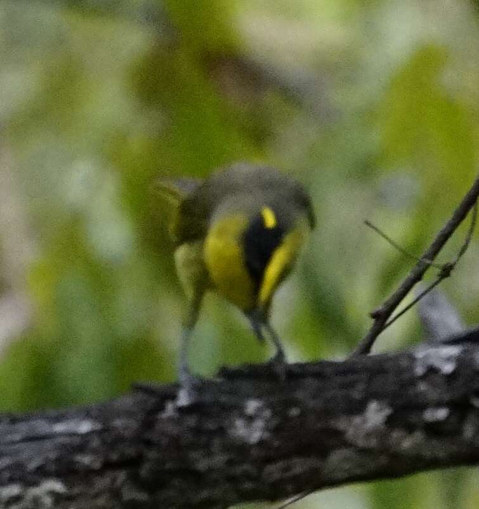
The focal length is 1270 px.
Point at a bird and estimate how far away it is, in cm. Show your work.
Pixel: (236, 242)
Endpoints: (191, 383), (250, 164)
Size in pixels = sqrt((250 - 191)^2 + (383 - 164)^2) = 227 px
True size: about 8.7 cm
Depth = focal length * true size / size in pixels = 1270 * 8.7 / 227 = 48.7 cm
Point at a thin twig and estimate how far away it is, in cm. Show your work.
Pixel: (398, 245)
Endpoints: (364, 222), (439, 269)
Size in pixels = sqrt((439 - 364)^2 + (269 - 222)^2) = 89 px
True size: about 3.6 cm
Depth = focal length * true size / size in pixels = 1270 * 3.6 / 89 = 51.4 cm
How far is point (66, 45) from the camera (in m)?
0.59
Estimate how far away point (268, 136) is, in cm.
63.0
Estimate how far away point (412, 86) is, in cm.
54.5
